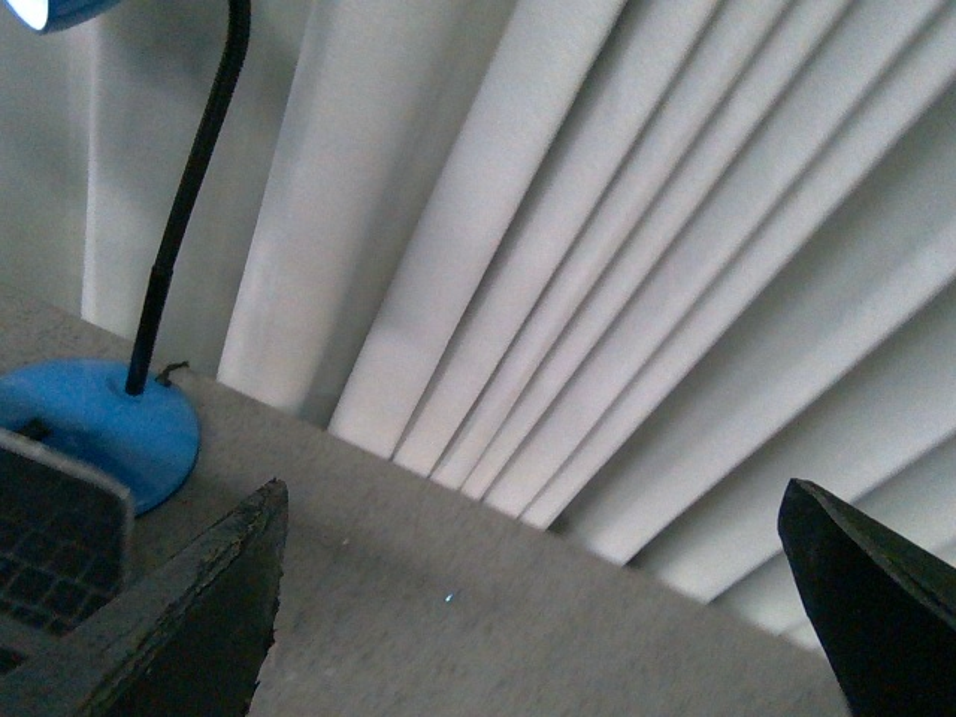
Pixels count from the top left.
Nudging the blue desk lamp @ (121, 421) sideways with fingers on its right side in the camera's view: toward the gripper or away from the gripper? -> Away from the gripper
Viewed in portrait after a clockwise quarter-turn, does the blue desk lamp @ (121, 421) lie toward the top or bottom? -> Top
